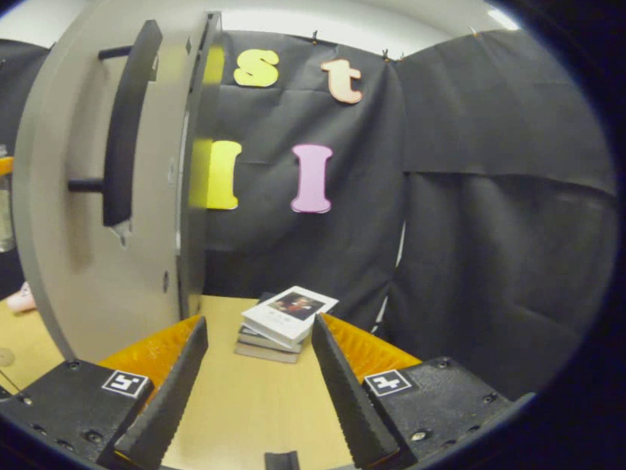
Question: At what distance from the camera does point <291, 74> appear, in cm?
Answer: 76.8 cm

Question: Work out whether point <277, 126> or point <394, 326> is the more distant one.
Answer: Point <394, 326>

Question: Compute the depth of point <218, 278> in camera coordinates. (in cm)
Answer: 91.4 cm

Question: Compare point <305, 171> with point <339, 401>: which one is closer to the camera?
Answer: Point <339, 401>

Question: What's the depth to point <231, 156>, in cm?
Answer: 81.3 cm

